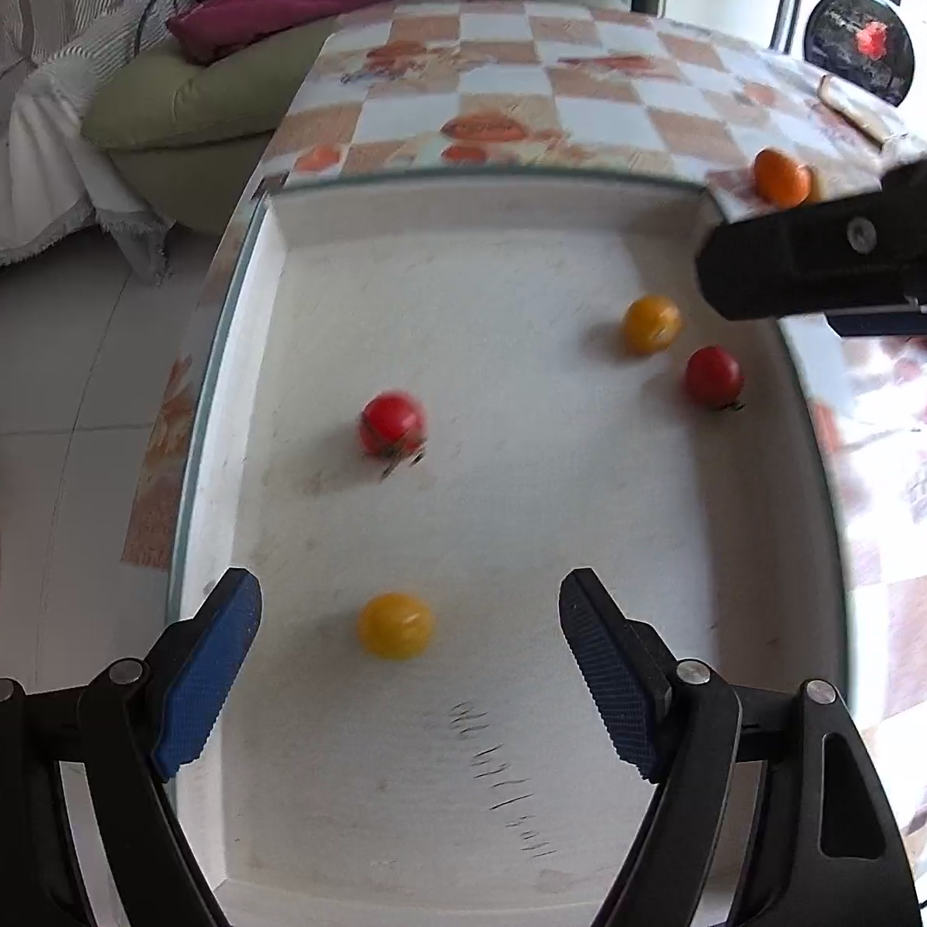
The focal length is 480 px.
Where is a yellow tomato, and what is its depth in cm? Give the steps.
Pixel: (398, 623)
Opposite edges: (357, 626), (433, 626)
Size in the image = 433 - 357 = 76 px
True size ≈ 2.2 cm
Depth = focal length · true size / size in the image = 480 · 2.2 / 76 = 13.9 cm
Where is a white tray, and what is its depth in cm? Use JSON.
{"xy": [346, 791], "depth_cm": 12.6}
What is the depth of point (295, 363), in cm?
19.1
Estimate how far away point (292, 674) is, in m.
0.14
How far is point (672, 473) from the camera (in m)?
0.15
